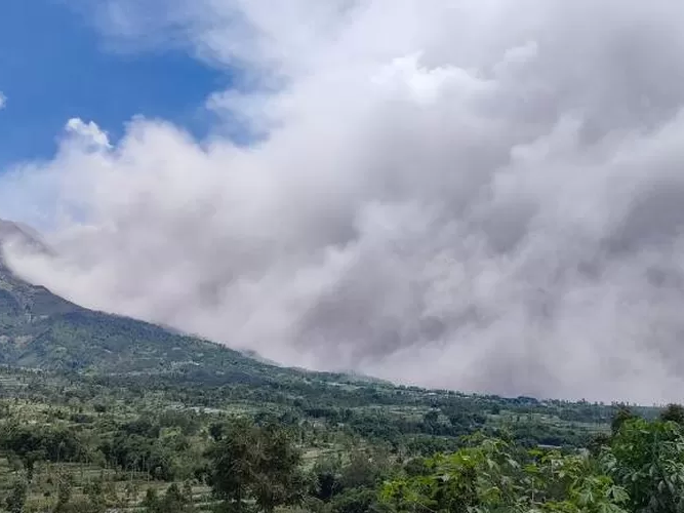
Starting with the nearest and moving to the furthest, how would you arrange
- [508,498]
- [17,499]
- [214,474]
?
[508,498], [214,474], [17,499]

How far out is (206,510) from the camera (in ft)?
244

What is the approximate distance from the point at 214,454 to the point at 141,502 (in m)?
29.6

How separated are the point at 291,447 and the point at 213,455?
6706mm

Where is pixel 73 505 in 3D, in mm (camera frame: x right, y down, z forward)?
(-25342, 23486, 59677)

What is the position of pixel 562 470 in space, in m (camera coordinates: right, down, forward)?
(2.89, 2.81, 8.24)

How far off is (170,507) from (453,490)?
60218 mm

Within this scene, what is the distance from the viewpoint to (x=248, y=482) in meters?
51.8

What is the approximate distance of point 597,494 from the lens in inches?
279

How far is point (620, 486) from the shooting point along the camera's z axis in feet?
24.9

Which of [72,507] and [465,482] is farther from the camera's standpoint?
[72,507]

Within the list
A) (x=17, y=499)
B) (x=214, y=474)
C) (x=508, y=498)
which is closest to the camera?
(x=508, y=498)

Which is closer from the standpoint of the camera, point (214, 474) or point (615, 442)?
point (615, 442)

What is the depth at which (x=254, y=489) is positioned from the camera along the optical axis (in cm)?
5164

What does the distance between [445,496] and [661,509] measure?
100 inches

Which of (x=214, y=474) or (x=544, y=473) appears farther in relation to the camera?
(x=214, y=474)

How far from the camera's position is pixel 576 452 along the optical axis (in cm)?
959

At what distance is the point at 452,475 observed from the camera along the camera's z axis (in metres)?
7.64

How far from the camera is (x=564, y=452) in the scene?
8.98m

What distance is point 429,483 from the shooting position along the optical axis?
25.9ft

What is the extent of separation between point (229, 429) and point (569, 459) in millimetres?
50817

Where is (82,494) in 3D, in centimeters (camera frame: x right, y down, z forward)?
(-3149, 2885, 7678)

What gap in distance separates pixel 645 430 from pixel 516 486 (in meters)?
1.77
